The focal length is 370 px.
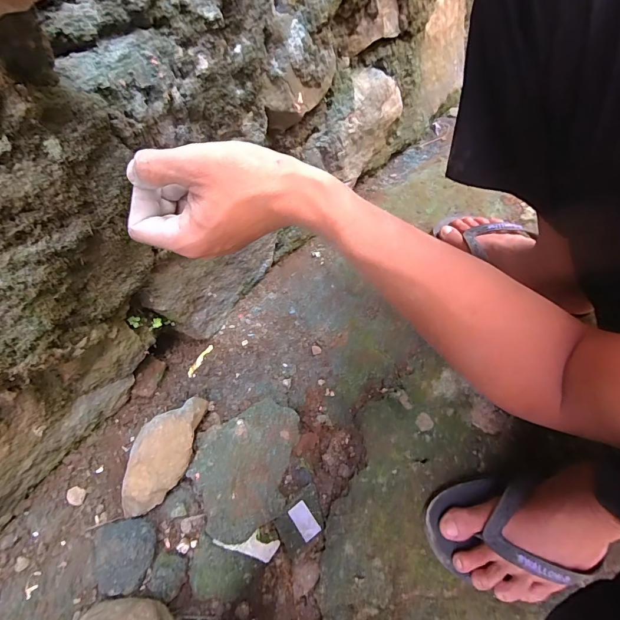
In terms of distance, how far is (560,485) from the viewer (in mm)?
404

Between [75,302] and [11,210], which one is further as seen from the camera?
[75,302]

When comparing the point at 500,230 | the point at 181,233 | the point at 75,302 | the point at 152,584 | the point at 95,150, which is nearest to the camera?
the point at 181,233

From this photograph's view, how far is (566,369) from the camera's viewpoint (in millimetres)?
225

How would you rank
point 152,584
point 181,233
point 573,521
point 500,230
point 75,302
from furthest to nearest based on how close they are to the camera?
point 500,230 → point 152,584 → point 573,521 → point 75,302 → point 181,233

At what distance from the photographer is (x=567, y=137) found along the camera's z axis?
37.4 centimetres

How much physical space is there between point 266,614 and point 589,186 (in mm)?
594

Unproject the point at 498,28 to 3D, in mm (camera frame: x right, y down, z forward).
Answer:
(187, -279, 368)

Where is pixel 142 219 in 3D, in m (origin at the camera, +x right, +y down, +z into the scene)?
(-0.113, -0.061, 0.249)

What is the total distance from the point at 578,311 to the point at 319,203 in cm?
50.7

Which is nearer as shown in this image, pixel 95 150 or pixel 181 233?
pixel 181 233

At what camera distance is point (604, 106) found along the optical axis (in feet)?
1.066

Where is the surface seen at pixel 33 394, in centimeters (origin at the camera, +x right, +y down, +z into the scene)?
(-28.2, 8.6, 37.9)

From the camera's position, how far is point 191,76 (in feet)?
1.172

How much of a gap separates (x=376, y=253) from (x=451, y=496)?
345 mm

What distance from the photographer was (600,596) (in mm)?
239

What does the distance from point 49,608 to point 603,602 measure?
525mm

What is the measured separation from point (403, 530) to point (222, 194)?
420 millimetres

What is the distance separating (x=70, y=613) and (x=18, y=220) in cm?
42.9

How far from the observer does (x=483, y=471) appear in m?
0.463

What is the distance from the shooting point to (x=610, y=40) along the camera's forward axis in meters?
0.294

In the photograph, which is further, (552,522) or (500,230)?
(500,230)

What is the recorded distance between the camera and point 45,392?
1.274 feet
